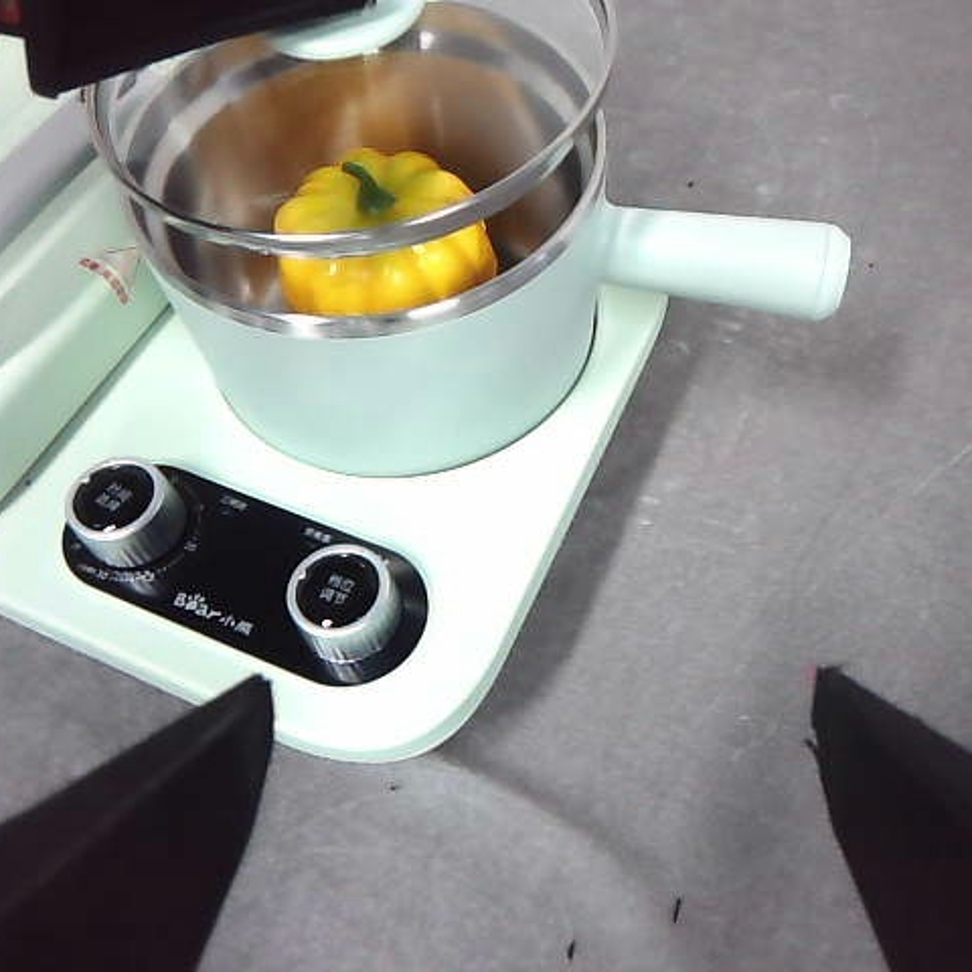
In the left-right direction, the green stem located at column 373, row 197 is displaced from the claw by 6.0 cm to the left.
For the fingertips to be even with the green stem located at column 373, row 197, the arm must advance 23.6 cm.
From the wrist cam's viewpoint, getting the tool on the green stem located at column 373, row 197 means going up.
